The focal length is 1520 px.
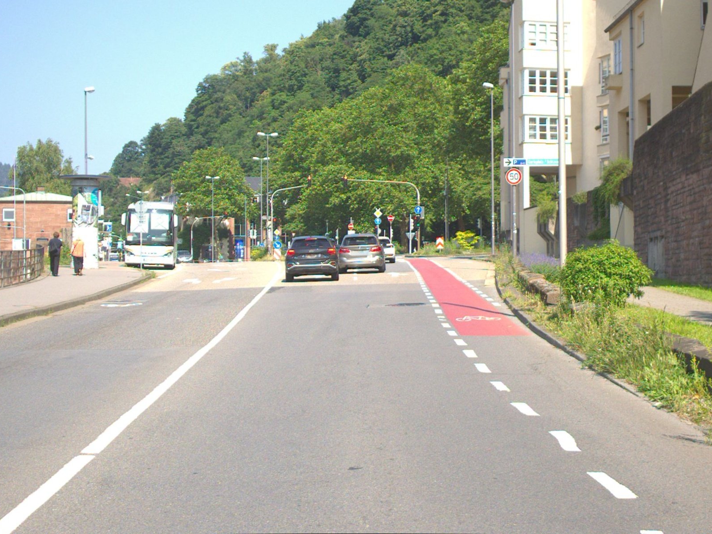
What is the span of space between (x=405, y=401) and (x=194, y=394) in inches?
85.1

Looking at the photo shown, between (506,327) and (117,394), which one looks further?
(506,327)

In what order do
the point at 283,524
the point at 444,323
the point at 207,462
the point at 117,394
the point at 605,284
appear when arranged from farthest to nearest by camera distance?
the point at 444,323
the point at 605,284
the point at 117,394
the point at 207,462
the point at 283,524

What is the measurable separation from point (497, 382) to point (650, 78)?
1626 inches

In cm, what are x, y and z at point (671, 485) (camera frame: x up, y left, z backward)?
(-138, -201, -973)

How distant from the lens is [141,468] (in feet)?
33.2

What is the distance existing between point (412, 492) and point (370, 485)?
402 mm

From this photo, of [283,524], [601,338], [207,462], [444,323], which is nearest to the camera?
[283,524]

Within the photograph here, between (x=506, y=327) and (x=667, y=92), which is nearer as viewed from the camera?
(x=506, y=327)

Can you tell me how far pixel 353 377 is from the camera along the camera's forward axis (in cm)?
1667

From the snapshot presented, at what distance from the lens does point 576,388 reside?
1581 centimetres

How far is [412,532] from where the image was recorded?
813 centimetres

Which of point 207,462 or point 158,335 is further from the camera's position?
point 158,335

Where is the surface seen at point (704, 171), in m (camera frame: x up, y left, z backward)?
(2.05, -7.59, -33.22)

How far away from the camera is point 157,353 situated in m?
20.3

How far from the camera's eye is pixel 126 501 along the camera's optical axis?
8.83m

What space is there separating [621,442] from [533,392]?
136 inches

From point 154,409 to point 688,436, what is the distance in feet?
15.3

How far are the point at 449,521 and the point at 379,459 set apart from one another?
2194 millimetres

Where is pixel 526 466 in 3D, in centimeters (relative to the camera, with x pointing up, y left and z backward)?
(-135, -117, -1045)

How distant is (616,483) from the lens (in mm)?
9745

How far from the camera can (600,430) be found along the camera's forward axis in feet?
41.2

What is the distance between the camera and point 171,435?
1175 cm
